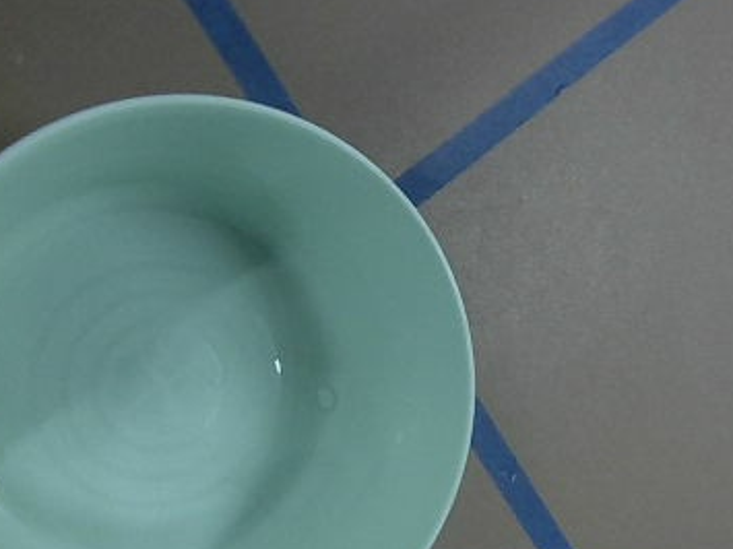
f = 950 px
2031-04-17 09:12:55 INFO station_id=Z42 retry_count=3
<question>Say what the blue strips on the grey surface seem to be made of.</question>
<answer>They seem to be made of adhesive tape.</answer>
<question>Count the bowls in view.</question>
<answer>One bowl.</answer>
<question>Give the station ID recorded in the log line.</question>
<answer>Z42</answer>
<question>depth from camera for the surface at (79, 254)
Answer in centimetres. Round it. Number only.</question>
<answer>22</answer>
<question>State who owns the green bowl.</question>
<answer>Can't tell from the photo.</answer>
